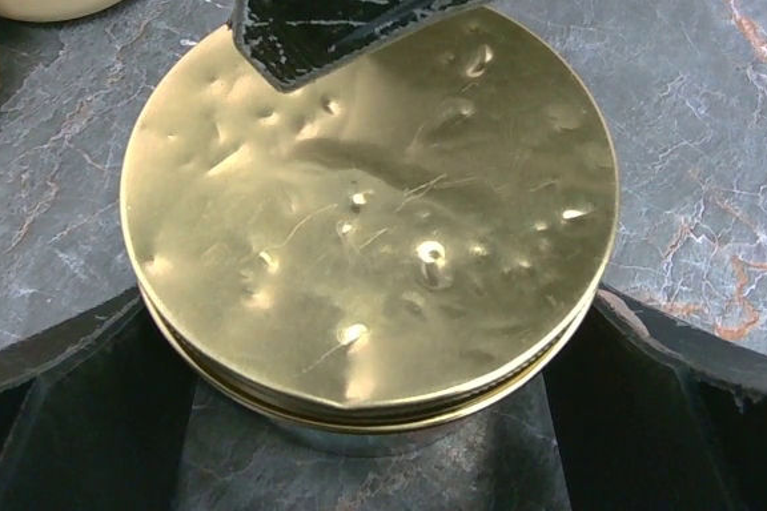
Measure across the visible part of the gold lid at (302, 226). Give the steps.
True span ≈ 7.6 cm
Edge pixels: (126, 240), (617, 202)
Span in pixels = √((617 − 126)² + (240 − 202)²) = 492 px
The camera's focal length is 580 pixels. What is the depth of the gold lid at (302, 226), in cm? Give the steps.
Distance from the camera = focal length × true span ÷ span in pixels = 580 × 7.6 ÷ 492 = 9.0 cm
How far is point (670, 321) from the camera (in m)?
0.097
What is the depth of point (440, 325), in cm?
8.2
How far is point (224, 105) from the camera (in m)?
0.098
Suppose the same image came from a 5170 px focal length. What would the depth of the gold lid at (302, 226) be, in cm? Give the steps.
Distance from the camera = focal length × true span ÷ span in pixels = 5170 × 7.6 ÷ 492 = 79.9 cm
